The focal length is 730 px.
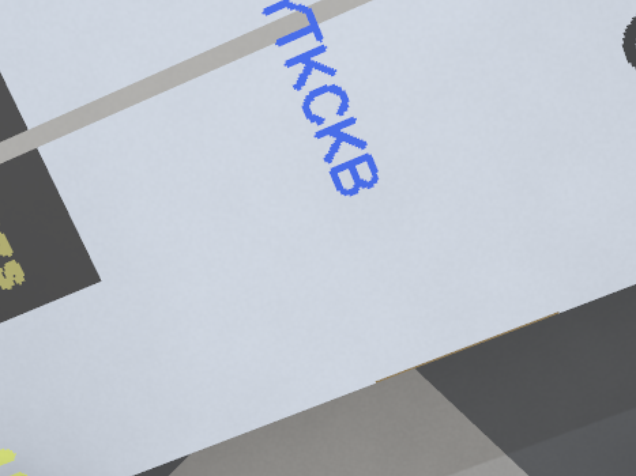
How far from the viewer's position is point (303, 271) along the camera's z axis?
0.111 metres

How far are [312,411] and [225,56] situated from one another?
6.2cm

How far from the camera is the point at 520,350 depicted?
0.404 ft

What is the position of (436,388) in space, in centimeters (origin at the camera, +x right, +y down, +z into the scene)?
(2.1, 2.6, 12.6)

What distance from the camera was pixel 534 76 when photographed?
4.07 inches

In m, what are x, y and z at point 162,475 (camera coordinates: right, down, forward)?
(-0.028, 0.043, 0.133)

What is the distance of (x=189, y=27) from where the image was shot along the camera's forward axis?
0.106m

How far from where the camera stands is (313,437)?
12.9 cm

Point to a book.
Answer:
[304,158]

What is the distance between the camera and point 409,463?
0.128 meters

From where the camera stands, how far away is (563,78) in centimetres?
10.3

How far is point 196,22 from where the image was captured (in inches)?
4.17
